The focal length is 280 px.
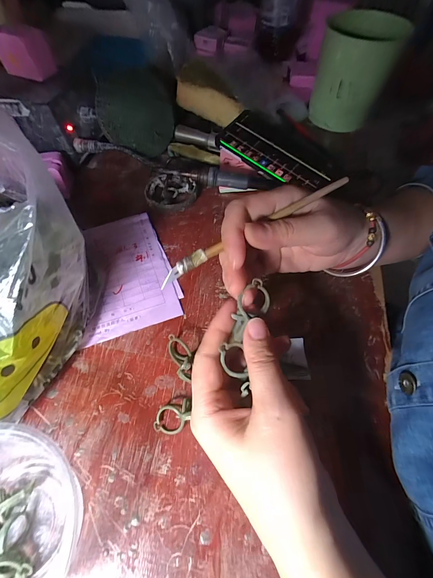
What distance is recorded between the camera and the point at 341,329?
0.276 metres

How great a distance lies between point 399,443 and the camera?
19.6 centimetres

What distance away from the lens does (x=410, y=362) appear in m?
0.215

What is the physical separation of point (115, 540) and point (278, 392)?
0.530 feet

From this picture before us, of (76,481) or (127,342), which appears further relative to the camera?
(127,342)

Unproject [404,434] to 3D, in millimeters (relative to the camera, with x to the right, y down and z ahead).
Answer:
(134, 104, 196)

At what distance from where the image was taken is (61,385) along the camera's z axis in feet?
0.801

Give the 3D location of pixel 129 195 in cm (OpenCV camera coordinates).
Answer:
(-12.5, -13.4, 39.7)

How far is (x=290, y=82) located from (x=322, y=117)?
120 millimetres

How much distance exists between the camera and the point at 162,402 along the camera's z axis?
0.779ft

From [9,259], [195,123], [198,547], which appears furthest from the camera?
[195,123]

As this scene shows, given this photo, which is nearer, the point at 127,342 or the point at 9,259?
the point at 9,259

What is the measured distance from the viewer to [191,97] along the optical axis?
426 millimetres

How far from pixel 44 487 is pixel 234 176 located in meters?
0.349

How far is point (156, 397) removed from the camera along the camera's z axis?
0.239m

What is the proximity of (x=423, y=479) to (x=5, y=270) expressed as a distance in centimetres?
28.3

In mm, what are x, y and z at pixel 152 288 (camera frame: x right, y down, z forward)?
(-68, -1, 296)

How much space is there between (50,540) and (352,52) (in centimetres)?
61.0

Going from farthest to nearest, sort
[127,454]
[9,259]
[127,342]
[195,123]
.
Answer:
[195,123]
[127,342]
[127,454]
[9,259]

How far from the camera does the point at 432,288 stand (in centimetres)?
22.8

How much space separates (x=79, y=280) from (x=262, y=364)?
16.8cm

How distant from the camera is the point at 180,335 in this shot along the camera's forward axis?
0.270 m

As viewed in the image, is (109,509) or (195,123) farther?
(195,123)
